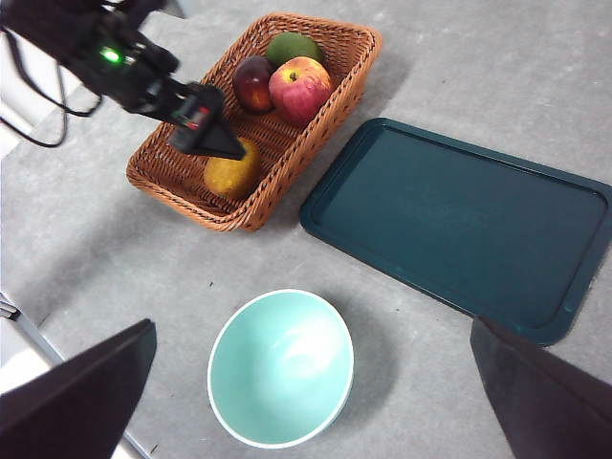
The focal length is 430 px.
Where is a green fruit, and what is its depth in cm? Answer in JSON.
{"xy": [294, 46], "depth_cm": 51.1}
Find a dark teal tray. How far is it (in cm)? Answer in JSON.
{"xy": [469, 225], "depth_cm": 40.2}
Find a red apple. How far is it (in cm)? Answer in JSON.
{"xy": [298, 88], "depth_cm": 46.1}
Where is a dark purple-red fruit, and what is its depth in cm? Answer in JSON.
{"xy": [253, 83], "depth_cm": 50.7}
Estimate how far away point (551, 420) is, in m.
0.088
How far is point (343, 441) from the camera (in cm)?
34.7
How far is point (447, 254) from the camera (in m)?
0.394
